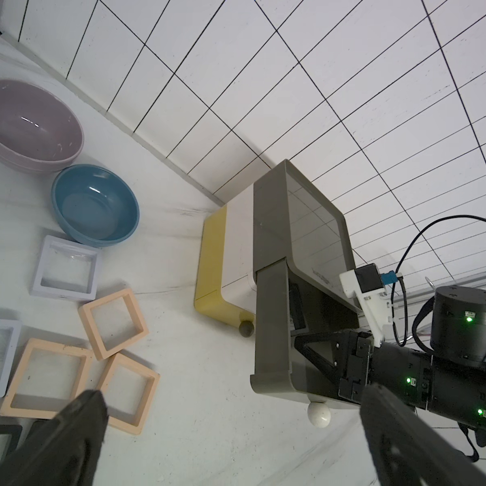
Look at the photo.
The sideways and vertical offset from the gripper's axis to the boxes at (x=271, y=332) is 0.057 metres right and 0.145 metres down.
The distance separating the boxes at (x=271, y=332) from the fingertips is 0.238 metres.
